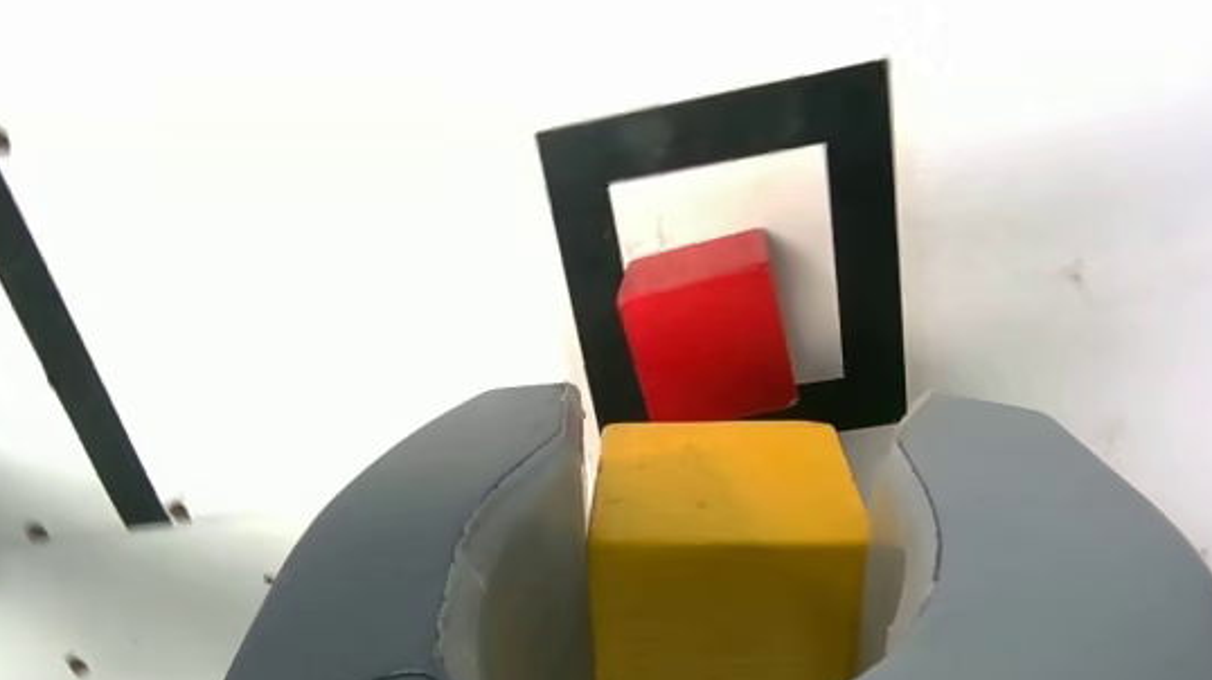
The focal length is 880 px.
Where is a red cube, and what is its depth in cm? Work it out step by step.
Position in the image: (701, 316)
Edges: (630, 347), (780, 317)
Span in the image = √((780 - 630)² + (347 - 317)²) = 153 px
Real span ≈ 4.0 cm
Depth = focal length × real span / span in the image = 880 × 4.0 / 153 = 23.0 cm
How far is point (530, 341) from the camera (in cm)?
28.0
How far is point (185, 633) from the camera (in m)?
0.356
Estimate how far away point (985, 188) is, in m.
0.243
